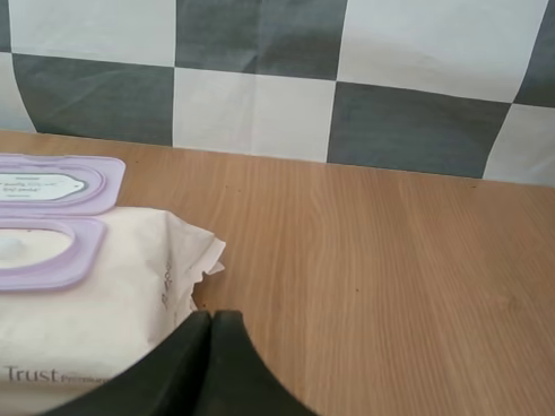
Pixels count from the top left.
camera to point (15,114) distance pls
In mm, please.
442 mm
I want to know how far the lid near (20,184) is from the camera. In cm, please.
25.9 cm
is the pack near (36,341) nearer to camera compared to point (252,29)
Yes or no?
yes
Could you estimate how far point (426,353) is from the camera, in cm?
25.8 cm
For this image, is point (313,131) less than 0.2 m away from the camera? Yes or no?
no
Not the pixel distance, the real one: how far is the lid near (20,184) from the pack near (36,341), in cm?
13.0 cm
